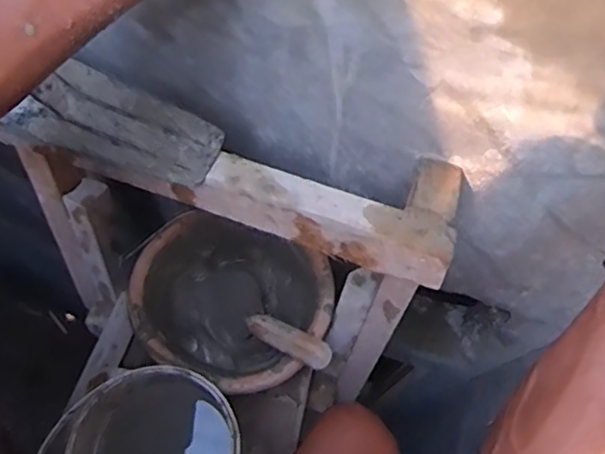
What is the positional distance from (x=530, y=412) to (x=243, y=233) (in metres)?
0.537

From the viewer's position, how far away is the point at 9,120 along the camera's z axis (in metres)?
0.597

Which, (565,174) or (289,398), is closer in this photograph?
(565,174)

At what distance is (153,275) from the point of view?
82.6 centimetres

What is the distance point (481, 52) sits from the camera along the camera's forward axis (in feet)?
1.422

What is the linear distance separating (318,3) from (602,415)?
32.9 cm

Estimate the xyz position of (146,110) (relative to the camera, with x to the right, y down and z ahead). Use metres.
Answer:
(-0.148, -0.111, 0.595)

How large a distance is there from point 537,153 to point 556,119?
5.1cm

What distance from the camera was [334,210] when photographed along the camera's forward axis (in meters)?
0.571

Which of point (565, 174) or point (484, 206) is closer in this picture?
point (565, 174)

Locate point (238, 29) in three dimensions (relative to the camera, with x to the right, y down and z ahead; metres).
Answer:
(-0.053, -0.163, 0.515)

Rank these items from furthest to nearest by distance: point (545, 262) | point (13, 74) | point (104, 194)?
point (104, 194) → point (545, 262) → point (13, 74)

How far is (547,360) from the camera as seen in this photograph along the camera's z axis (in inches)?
16.23

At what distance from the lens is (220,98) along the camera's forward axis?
63.0cm

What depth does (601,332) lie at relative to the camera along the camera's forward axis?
1.265 feet

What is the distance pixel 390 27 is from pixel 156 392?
107.0cm

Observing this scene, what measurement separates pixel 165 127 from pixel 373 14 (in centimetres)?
24.3

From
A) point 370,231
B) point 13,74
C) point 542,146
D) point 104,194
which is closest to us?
point 13,74

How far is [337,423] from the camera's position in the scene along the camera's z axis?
2.097 ft

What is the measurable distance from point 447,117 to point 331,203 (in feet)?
0.422

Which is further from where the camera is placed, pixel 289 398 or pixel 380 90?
pixel 289 398

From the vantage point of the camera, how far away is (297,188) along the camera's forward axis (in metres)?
0.588

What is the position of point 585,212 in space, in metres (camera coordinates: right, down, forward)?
(0.266, -0.014, 0.585)
